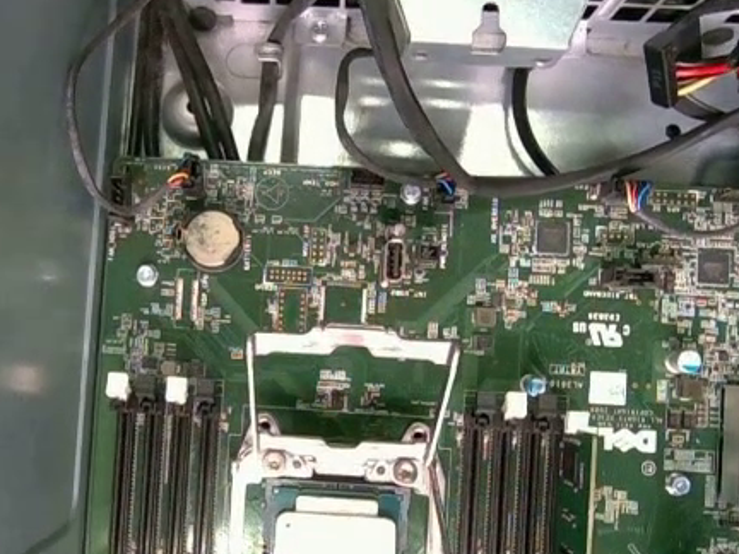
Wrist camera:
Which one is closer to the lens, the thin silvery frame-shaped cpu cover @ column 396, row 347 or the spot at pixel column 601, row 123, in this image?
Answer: the thin silvery frame-shaped cpu cover @ column 396, row 347
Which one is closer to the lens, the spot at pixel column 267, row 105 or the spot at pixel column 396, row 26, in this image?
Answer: the spot at pixel column 396, row 26
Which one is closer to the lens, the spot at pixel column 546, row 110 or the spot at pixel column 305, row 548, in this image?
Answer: the spot at pixel column 305, row 548
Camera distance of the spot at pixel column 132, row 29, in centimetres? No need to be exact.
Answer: 26 centimeters
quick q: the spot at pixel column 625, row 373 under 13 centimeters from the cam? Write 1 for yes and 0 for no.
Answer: 0
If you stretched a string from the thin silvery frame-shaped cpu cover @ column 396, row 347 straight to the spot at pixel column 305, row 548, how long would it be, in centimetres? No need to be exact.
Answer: 8 centimeters
